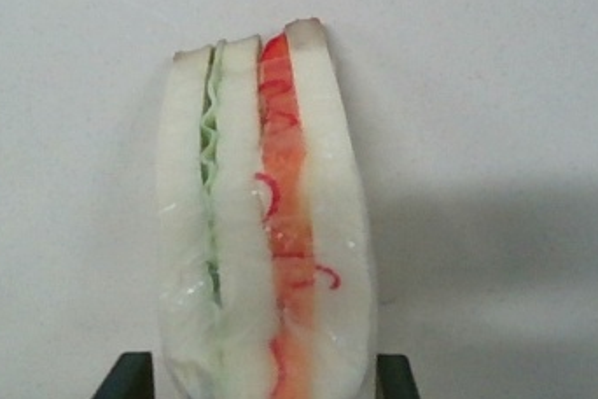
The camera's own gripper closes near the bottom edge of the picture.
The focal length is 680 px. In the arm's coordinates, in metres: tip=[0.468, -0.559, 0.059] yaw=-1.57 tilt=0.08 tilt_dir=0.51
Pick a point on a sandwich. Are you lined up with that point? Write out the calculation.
Sandwich: pixel (264, 298)
Going straight down, the gripper lands at: (267, 383)
Gap right in the image ≈ 0.001 m
Gap up in the image ≈ 0.025 m
Image right, in the arm's axes = (cos(yaw), sin(yaw)) = (cos(-1.57), sin(-1.57)) = (0.001, -1.000)
Image up, in the arm's axes = (-sin(yaw), cos(yaw)) = (1.000, 0.001)
Move = gap right × image right + gap up × image up = 0.001 × (0.001, -1.000) + 0.025 × (1.000, 0.001) = (0.025, -0.001) m
Target = tip + move = (0.468, -0.559) + (0.025, -0.001) = (0.493, -0.560) m
Length of the move = √(0.025² + (-0.001)²) = 0.025 m
Lined up (within 0.02 m)? 0.025 ≥ 0.02, so no
